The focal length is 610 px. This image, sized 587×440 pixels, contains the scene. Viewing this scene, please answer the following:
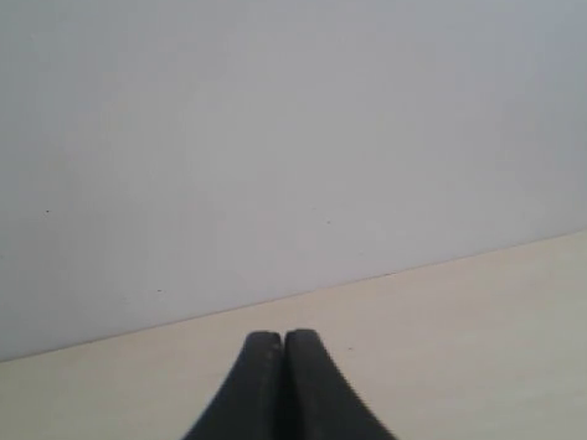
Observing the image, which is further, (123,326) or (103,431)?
(123,326)

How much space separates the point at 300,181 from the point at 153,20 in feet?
0.741

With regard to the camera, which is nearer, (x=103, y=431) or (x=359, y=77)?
(x=103, y=431)

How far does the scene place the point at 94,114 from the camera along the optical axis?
0.623 meters

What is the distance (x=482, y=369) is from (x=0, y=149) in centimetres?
50.2

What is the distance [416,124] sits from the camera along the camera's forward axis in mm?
674

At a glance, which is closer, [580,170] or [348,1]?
[348,1]

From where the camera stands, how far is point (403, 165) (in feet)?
2.242

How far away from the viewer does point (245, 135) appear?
65.0 centimetres

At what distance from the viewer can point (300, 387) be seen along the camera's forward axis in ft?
0.310

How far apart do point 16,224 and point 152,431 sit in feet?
0.919

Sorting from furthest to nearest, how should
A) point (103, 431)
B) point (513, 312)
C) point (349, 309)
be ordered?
point (349, 309) → point (513, 312) → point (103, 431)

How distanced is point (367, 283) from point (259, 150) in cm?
19.6

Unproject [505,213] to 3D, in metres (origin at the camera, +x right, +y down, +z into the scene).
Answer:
(0.244, -0.007, 0.716)

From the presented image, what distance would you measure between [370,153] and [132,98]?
0.261m

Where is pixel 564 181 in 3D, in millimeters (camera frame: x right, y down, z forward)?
(311, -45, 718)

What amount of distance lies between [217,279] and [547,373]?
0.352 meters

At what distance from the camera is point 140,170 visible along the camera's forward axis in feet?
2.111

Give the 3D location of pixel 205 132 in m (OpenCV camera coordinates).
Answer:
(-0.093, -0.093, 0.643)

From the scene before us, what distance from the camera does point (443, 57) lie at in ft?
2.169

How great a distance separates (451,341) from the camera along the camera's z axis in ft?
1.802

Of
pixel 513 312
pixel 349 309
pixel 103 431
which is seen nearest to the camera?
pixel 103 431

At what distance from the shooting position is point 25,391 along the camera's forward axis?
1.970 ft
